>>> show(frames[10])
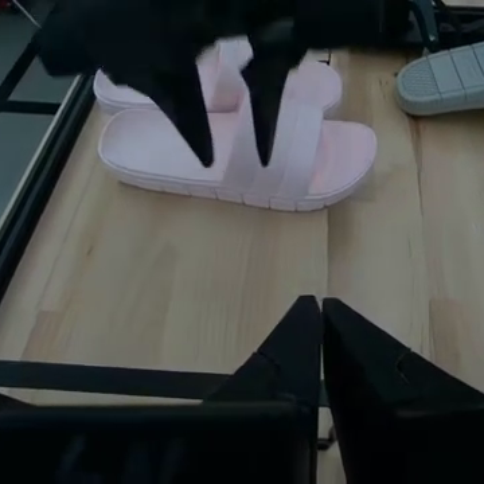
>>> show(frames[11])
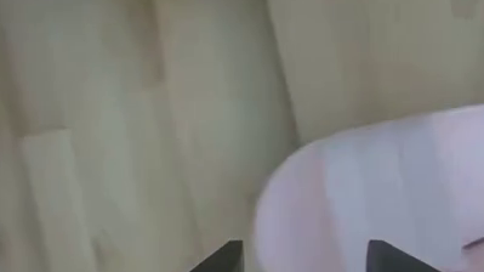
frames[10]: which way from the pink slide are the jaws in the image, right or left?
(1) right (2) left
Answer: 2
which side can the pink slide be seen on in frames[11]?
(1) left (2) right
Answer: 2
